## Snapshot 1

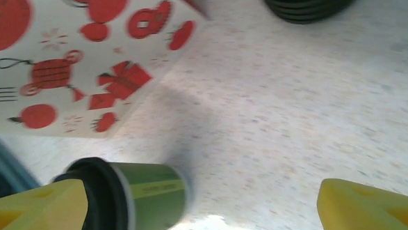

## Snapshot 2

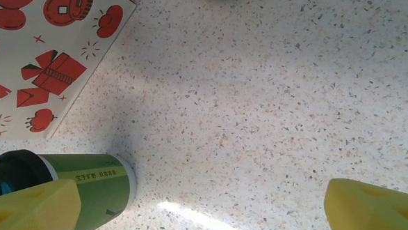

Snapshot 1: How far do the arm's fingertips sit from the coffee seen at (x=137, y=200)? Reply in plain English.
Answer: Measured at the fingertips, my distance to the coffee seen at (x=137, y=200) is 0.138 m.
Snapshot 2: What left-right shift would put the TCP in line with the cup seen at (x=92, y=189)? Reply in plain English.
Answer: The arm's lateral step to align the jaws with the cup seen at (x=92, y=189) is 0.090 m to the left.
